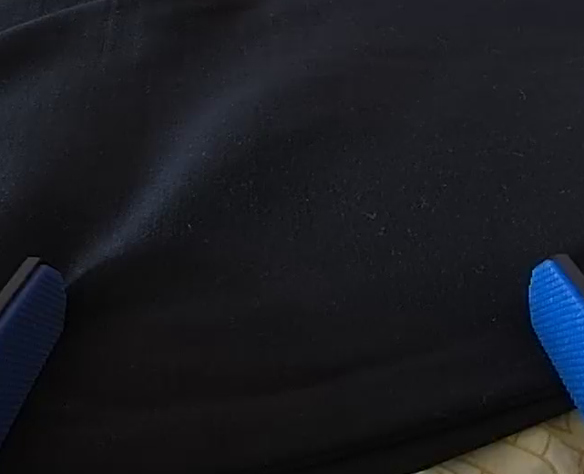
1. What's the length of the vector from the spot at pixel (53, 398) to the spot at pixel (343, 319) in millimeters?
60
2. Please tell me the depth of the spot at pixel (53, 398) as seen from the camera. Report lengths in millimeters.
99
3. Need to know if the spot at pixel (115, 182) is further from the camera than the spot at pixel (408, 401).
Yes
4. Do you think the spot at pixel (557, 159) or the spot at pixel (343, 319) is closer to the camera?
spot at pixel (343, 319)
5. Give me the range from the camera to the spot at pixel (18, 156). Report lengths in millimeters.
136
